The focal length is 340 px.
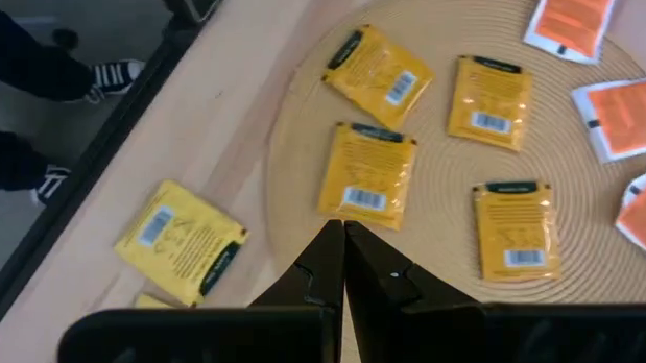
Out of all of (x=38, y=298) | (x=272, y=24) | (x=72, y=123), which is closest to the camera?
(x=38, y=298)

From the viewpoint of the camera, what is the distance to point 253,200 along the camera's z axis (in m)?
0.254

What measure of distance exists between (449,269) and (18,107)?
4.527 feet

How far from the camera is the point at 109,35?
3.693 ft

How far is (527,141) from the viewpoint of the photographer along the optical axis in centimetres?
28.1

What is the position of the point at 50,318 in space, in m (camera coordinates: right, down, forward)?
(-0.187, 0.094, 0.227)

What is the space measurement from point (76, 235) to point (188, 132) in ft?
0.353

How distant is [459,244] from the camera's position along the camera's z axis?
0.261m

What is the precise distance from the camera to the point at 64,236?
237 millimetres

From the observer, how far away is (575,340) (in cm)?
3.6

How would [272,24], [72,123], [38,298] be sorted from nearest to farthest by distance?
[38,298] < [272,24] < [72,123]

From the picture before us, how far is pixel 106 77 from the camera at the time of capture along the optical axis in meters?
1.093

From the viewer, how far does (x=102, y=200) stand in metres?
0.244

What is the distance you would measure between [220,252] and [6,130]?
49.22 inches

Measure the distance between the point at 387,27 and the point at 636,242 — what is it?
0.871ft

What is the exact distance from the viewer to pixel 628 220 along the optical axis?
0.272 meters

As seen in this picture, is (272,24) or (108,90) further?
(108,90)

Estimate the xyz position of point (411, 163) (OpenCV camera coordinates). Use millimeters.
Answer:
(69, -14, 266)

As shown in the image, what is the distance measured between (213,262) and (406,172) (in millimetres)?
158

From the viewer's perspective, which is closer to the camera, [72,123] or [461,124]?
[461,124]

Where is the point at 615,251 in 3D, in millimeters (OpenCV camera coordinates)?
(233, 56, 271)

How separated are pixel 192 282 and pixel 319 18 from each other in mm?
232
